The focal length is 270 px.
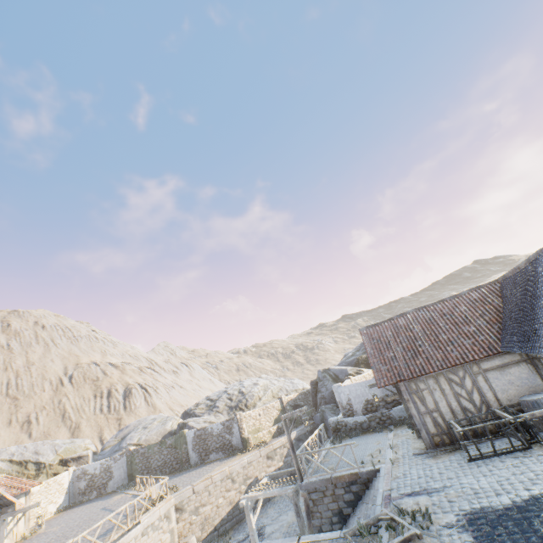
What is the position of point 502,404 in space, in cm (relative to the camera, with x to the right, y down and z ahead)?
(953, 547, 1119)

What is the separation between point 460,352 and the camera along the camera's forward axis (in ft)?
40.4

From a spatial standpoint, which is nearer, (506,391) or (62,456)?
(506,391)

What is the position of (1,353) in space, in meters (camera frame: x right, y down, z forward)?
(-62.11, 18.82, 62.41)

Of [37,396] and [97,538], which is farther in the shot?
[37,396]

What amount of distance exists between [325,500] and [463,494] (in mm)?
6712

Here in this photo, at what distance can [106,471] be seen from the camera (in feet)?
90.0

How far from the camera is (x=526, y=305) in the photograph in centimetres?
1030

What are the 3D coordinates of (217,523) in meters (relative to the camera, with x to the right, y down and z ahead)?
(-3.66, 17.17, 18.47)

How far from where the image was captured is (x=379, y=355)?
14422 millimetres

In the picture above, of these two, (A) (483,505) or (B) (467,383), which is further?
(B) (467,383)

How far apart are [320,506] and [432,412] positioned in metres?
6.69

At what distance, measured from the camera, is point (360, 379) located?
26812 millimetres

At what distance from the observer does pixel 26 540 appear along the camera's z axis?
19172 mm

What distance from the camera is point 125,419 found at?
5041cm

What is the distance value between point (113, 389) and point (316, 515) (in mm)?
59567

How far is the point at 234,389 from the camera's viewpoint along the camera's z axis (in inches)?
1555

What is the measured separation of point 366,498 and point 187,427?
2409 cm

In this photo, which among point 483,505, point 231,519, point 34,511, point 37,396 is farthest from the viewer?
point 37,396

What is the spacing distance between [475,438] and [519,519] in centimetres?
557

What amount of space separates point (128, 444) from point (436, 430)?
31319mm

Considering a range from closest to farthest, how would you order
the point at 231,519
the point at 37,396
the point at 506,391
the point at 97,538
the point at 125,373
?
the point at 506,391, the point at 97,538, the point at 231,519, the point at 37,396, the point at 125,373

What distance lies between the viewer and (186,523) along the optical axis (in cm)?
1745
